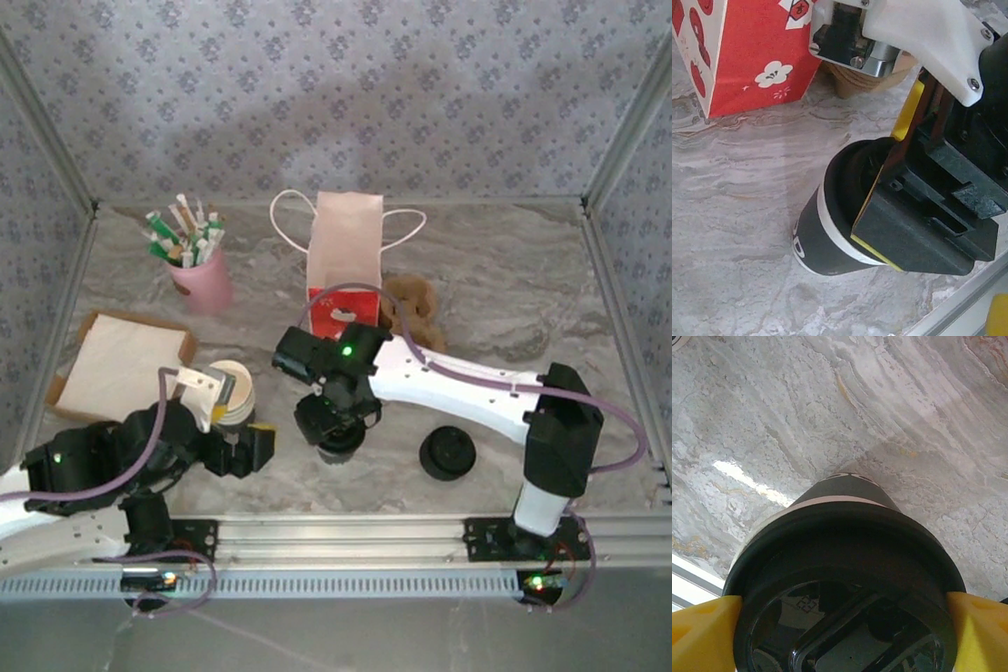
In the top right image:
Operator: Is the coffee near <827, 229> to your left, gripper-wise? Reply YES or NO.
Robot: NO
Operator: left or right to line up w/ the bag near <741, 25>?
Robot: left
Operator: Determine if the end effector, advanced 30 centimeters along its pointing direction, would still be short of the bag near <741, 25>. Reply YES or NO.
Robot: NO
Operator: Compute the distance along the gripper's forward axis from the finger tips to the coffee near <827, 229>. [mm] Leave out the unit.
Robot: 128
